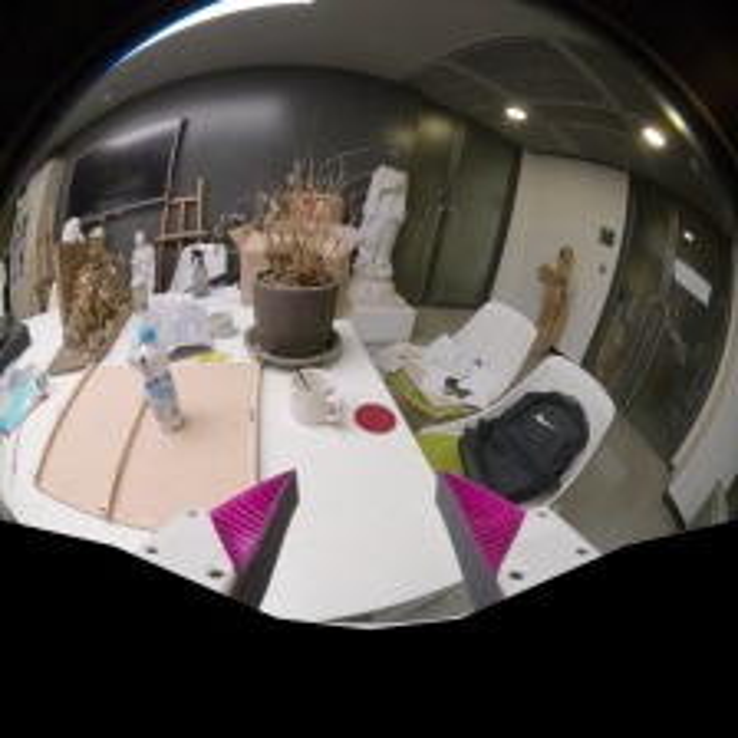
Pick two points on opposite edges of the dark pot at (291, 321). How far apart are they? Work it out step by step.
True size ≈ 19.0 cm
Edges: (255, 314), (331, 321)
Apparent size = √((331 - 255)² + (321 - 314)²) = 76 px
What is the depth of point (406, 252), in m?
3.20
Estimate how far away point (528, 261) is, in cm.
336.8
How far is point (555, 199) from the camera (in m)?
2.63
